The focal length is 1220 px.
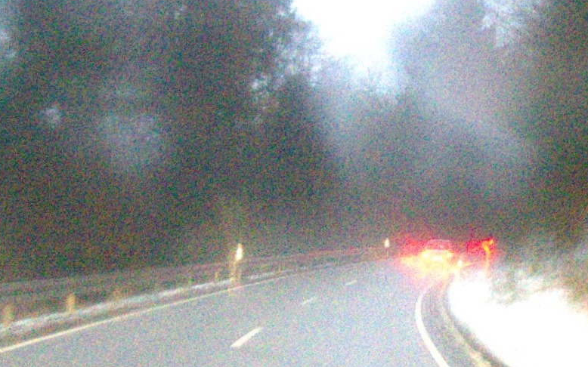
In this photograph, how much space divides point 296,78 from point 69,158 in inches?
901

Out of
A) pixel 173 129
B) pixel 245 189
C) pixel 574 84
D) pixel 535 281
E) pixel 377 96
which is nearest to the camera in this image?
pixel 535 281

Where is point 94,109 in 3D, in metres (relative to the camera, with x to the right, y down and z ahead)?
(-7.39, -2.59, 45.64)

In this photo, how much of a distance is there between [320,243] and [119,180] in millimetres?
32056

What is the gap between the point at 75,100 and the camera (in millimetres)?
45519

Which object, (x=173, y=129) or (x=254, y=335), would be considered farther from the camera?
(x=173, y=129)

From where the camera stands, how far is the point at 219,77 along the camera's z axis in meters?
60.2

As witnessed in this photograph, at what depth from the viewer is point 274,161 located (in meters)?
69.6

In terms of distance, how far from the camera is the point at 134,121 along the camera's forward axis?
146 ft

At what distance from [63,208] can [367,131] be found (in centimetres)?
3620

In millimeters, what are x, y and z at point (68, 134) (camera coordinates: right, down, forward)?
(-8284, -1722, 45443)

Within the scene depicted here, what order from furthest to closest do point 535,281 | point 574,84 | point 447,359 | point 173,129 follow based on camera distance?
1. point 173,129
2. point 574,84
3. point 535,281
4. point 447,359

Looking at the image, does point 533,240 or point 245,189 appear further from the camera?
point 245,189

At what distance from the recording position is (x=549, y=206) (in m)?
31.5

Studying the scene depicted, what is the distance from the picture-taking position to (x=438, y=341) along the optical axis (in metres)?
18.9

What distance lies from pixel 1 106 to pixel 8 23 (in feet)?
10.5

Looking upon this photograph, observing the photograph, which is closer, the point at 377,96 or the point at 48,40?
the point at 48,40

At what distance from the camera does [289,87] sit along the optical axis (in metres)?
66.3

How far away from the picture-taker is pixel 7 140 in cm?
4470

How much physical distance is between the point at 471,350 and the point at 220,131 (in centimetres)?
3867

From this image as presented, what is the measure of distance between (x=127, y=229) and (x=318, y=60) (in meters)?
29.0

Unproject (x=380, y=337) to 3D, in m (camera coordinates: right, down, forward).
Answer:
(1.37, 2.33, 19.18)

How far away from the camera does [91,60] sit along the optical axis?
4610cm
